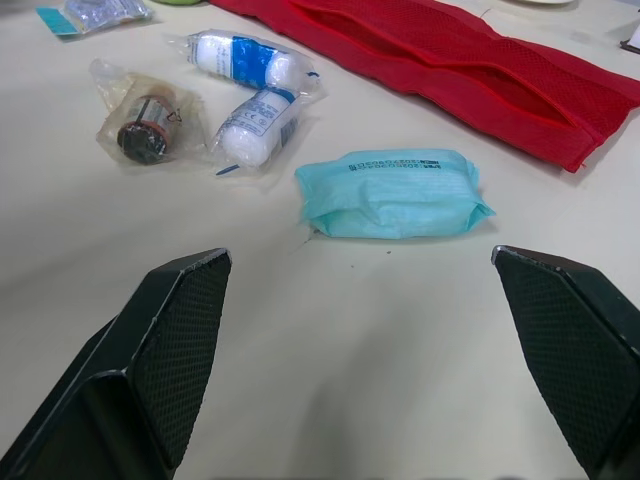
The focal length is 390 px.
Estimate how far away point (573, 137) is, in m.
0.276
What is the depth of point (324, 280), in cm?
18.0
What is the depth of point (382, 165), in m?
0.214
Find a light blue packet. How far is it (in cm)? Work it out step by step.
Pixel: (383, 194)
Endpoints: (305, 198), (477, 191)
Size in pixels = √((477 - 305)² + (198 - 191)²) = 172 px
Physical size ≈ 9.5 cm
Distance from the camera = focal length × physical size / size in pixels = 390 × 9.5 / 172 = 21.5 cm
